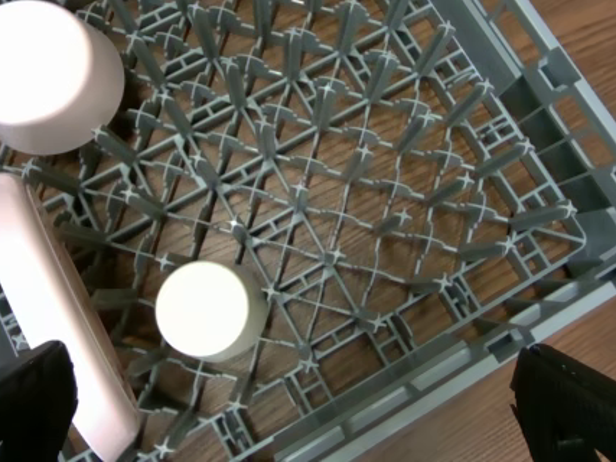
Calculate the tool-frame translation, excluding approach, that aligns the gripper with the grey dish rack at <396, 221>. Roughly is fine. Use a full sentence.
Aligning the claw with the grey dish rack at <396, 221> in the tool frame takes 8 cm right and 10 cm down.
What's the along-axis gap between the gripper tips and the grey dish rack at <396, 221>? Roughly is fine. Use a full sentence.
Counting only the direction the gripper points, the grey dish rack at <396, 221> is ahead of the jaw tips by 26 cm.
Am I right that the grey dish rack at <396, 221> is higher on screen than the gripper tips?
Yes.
